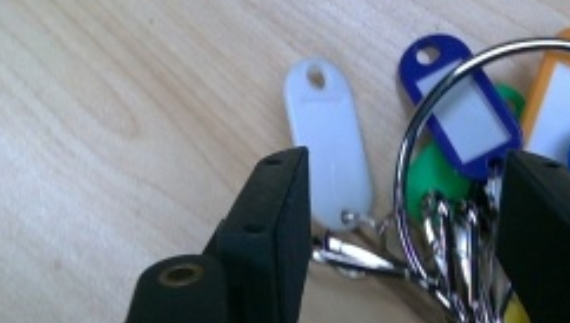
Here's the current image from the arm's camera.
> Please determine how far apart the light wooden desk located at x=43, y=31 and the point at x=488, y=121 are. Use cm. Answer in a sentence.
The direct distance between the light wooden desk located at x=43, y=31 and the point at x=488, y=121 works out to 12.6 cm.
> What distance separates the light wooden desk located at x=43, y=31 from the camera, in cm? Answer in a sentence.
In this image, the depth of the light wooden desk located at x=43, y=31 is roughly 15.6 cm.
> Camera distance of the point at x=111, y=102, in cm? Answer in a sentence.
Along the camera's viewing axis, the point at x=111, y=102 is 15.2 cm out.
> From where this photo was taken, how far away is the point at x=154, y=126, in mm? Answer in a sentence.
In this image, the depth of the point at x=154, y=126 is roughly 151 mm.
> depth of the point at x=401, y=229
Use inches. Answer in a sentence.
Measured from the camera, the point at x=401, y=229 is 5.2 in away.
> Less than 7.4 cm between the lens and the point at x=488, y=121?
no
